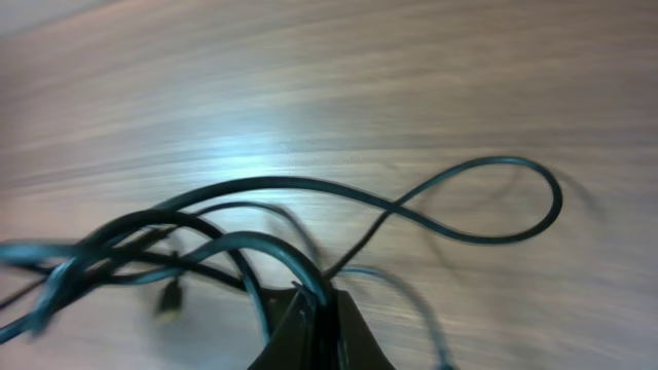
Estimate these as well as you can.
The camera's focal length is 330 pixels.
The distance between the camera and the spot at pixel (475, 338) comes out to 10.3 inches.
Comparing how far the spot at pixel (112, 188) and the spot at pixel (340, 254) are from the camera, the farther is the spot at pixel (112, 188).
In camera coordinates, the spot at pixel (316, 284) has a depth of 3.4 inches.
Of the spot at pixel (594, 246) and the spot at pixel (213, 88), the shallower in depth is the spot at pixel (594, 246).
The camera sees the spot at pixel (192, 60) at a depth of 15.8 inches.
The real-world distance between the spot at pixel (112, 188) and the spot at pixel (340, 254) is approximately 12.9 inches.
